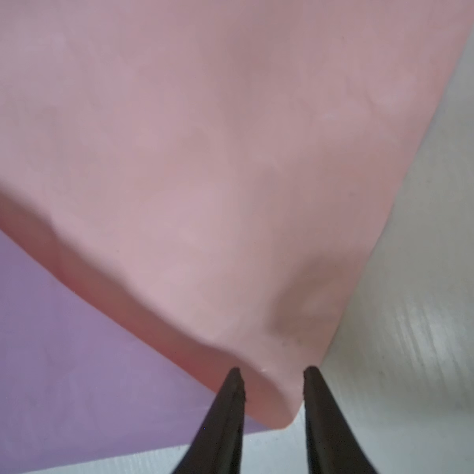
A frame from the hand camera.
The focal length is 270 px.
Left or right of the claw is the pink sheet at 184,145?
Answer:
Left
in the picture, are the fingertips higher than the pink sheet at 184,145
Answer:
No
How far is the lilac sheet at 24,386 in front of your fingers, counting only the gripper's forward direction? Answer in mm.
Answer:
Around 30 mm
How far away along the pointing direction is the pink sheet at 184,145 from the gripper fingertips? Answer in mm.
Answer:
Around 61 mm
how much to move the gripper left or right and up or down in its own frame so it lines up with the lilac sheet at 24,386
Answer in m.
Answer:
Left: 0.129 m, then down: 0.043 m
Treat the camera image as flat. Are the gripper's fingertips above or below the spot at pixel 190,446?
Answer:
Above
